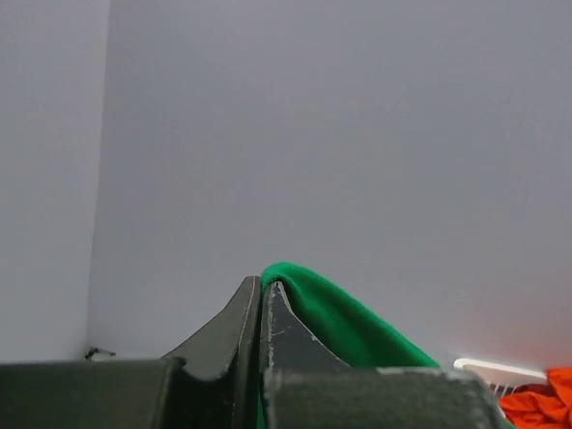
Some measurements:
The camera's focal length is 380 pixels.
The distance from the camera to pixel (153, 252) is 28 in.
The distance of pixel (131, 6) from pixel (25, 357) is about 22 in.
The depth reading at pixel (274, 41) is 24 in.
